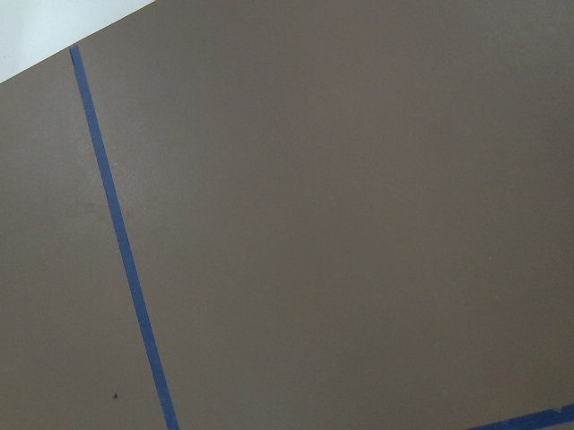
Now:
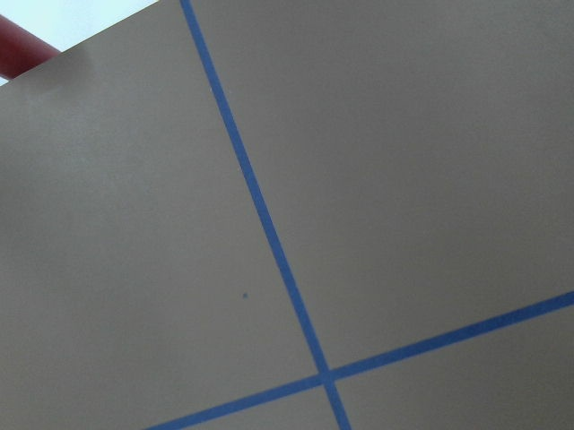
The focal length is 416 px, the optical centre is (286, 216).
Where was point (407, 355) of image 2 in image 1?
out of view
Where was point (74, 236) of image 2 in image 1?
out of view
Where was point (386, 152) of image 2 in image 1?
[279, 242]
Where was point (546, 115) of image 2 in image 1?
[457, 213]
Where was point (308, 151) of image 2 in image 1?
[199, 234]
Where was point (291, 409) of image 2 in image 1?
out of view
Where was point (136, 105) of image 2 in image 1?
[29, 167]
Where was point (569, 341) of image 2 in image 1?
out of view
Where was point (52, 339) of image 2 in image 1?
out of view
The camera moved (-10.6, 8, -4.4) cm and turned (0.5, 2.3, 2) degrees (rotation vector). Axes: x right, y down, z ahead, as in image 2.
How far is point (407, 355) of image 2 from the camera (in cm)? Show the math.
Same point in image 1: out of view, so can't triangulate
Estimated depth ≈ 35.0 cm
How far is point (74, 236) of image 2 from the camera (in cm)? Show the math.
Same point in image 1: out of view, so can't triangulate
Estimated depth ≈ 42.8 cm
